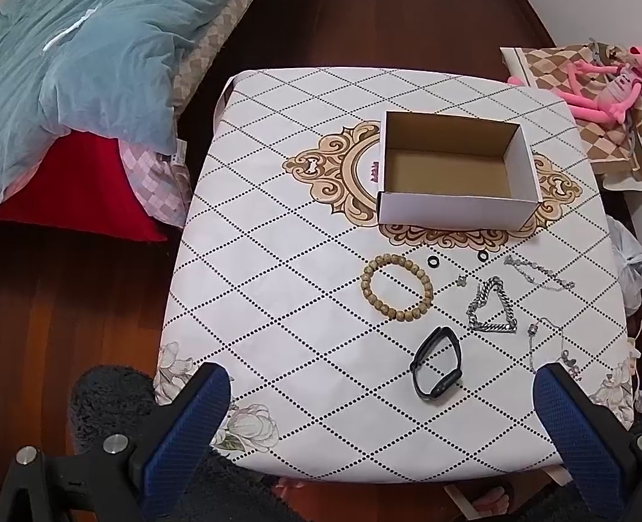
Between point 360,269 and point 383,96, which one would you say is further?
point 383,96

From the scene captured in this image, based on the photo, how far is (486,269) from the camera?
398mm

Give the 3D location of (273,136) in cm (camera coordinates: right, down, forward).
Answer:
(-7.2, -17.6, 50.4)

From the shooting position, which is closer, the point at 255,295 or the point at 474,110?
the point at 255,295

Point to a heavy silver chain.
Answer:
(490, 309)

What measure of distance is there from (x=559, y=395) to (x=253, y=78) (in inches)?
24.42

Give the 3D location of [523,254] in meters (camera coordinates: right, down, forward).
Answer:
(0.243, -0.007, 0.399)

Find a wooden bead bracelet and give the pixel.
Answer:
[395, 286]

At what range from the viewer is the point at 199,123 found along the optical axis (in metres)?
1.145

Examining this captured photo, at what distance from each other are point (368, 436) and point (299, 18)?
1603 millimetres

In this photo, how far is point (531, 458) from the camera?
0.309 m

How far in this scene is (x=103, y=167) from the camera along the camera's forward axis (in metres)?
0.578

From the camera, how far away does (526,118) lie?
0.483 meters

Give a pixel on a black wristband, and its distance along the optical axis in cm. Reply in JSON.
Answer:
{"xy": [436, 371], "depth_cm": 36.1}

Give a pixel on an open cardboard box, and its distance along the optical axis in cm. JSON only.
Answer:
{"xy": [454, 170], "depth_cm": 45.1}

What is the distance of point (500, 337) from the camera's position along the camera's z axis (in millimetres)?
366

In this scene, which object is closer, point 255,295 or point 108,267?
point 255,295

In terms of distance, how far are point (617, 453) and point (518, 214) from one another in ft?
1.230

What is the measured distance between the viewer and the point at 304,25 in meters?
1.332

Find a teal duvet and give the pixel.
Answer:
[74, 52]

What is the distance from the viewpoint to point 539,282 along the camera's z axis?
1.257 feet

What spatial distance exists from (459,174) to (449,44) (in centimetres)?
111.3

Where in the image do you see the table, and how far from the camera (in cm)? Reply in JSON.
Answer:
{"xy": [286, 283], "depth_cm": 41.7}
